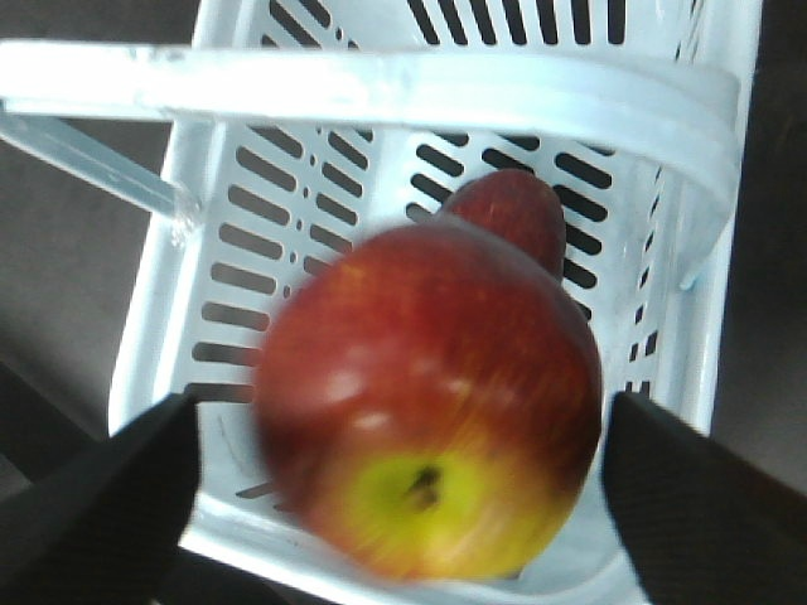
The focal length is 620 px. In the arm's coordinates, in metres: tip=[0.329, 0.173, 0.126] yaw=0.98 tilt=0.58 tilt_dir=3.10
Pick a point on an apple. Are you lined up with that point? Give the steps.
Apple: at (430, 387)
Spot straight below the gripper: (401, 437)
Gap right in the image ≈ 0.010 m
Gap up in the image ≈ 0.010 m
Image right, in the arm's axes = (cos(yaw), sin(yaw)) = (cos(0.98), sin(0.98)) = (0.557, 0.830)
Image up, in the arm's axes = (-sin(yaw), cos(yaw)) = (-0.830, 0.557)
Move = gap right × image right + gap up × image up = 0.010 × (0.557, 0.830) + 0.010 × (-0.830, 0.557) = (-0.003, 0.014) m
New position = tip + move = (0.329, 0.173) + (-0.003, 0.014) = (0.326, 0.187) m
Length of the move = √((-0.003)² + 0.014²) = 0.014 m
Lined up (within 0.02 m)? 0.014 < 0.02, so yes
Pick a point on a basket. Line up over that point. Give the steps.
Basket: at (332, 119)
Spot straight below the gripper: (401, 437)
Gap right in the image ≈ -0.009 m
Gap up in the image ≈ 0.058 m
Image right, in the arm's axes = (cos(yaw), sin(yaw)) = (cos(0.98), sin(0.98)) = (0.557, 0.830)
Image up, in the arm's axes = (-sin(yaw), cos(yaw)) = (-0.830, 0.557)
Move = gap right × image right + gap up × image up = -0.009 × (0.557, 0.830) + 0.058 × (-0.830, 0.557) = (-0.053, 0.025) m
New position = tip + move = (0.329, 0.173) + (-0.053, 0.025) = (0.276, 0.198) m
Length of the move = √((-0.053)² + 0.025²) = 0.059 m
Already lined up (within 0.02 m)? 0.059 ≥ 0.02, so no
